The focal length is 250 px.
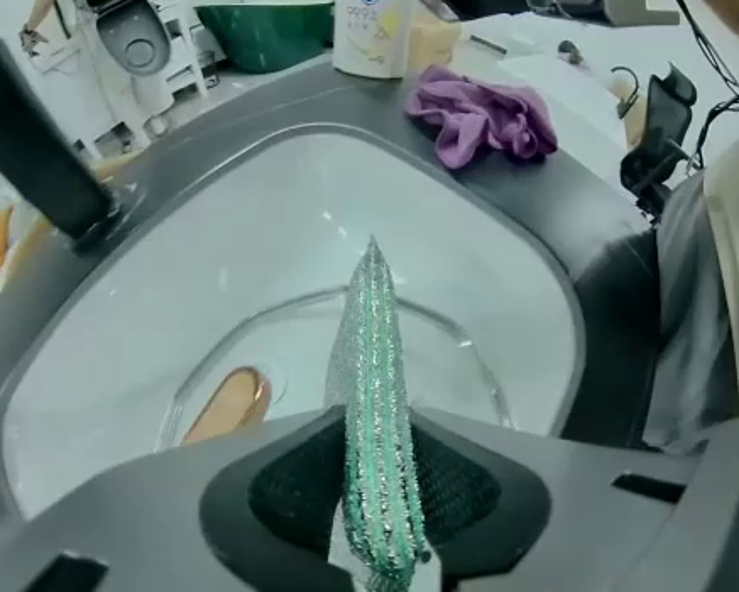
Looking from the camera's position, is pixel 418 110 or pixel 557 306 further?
pixel 418 110

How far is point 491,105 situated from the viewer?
20.0 cm

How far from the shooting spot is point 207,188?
6.74 inches

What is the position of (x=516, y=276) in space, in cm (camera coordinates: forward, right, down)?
(17.8, 11.2, -1.4)

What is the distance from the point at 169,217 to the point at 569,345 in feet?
1.007

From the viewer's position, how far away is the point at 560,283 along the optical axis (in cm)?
16.9

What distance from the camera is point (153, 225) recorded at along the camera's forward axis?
0.152 meters

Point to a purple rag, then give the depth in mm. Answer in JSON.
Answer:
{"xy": [482, 120], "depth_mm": 180}

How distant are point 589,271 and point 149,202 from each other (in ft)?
1.168

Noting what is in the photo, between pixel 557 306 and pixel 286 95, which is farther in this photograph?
pixel 286 95

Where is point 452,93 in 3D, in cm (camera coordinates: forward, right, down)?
(20.4, 8.3, -20.0)

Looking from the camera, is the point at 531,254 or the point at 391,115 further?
the point at 391,115

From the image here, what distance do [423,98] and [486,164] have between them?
0.306ft

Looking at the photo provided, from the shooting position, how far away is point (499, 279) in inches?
7.15

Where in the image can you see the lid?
[460, 354]

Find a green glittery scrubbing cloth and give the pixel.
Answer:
(376, 354)

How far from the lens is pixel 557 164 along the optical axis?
0.721 ft

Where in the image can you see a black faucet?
(2, 124)

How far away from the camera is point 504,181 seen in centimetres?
19.8

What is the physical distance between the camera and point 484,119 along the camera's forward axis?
0.588 feet

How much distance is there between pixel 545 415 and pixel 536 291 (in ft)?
0.289
